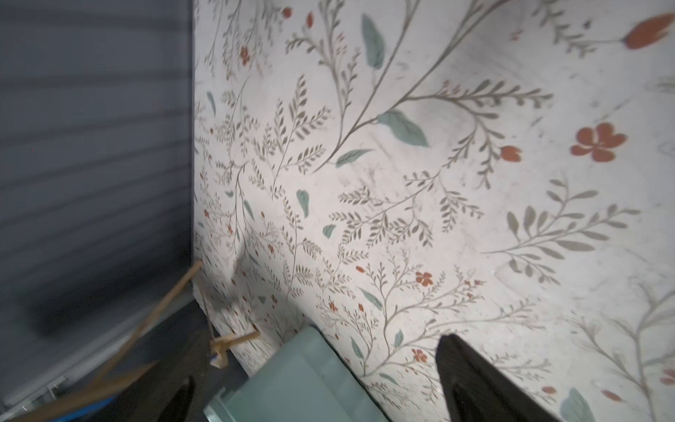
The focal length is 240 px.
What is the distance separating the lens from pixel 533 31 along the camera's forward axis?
0.117 meters

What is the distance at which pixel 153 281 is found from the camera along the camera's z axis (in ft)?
2.071

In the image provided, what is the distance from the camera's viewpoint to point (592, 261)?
0.139 m

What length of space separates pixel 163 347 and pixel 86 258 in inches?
17.34

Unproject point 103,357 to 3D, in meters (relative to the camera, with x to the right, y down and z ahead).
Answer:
(-0.647, 0.379, 0.637)

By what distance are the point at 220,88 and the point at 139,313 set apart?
741 millimetres

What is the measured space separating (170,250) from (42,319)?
23.2cm

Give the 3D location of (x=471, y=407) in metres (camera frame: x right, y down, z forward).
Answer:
(0.041, 0.056, 0.077)

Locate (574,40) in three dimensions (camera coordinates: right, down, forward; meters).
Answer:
(0.104, -0.070, 0.111)

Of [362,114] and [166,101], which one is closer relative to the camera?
[362,114]

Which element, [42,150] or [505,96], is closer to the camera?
[505,96]

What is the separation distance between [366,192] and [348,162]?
0.094 feet

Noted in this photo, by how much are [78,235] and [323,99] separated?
447 mm

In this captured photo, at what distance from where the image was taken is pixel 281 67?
0.212m

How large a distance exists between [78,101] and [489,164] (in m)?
0.382

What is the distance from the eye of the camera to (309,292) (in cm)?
33.1

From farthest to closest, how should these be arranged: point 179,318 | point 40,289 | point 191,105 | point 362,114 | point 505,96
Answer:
point 179,318, point 40,289, point 191,105, point 362,114, point 505,96

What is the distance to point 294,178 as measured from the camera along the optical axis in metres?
0.258

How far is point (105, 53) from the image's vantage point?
0.228 m

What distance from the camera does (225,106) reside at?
0.282 meters

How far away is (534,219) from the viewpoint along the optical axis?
5.75 inches

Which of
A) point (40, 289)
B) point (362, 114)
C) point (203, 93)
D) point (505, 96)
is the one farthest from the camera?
point (40, 289)

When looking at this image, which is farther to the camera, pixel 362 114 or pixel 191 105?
pixel 191 105
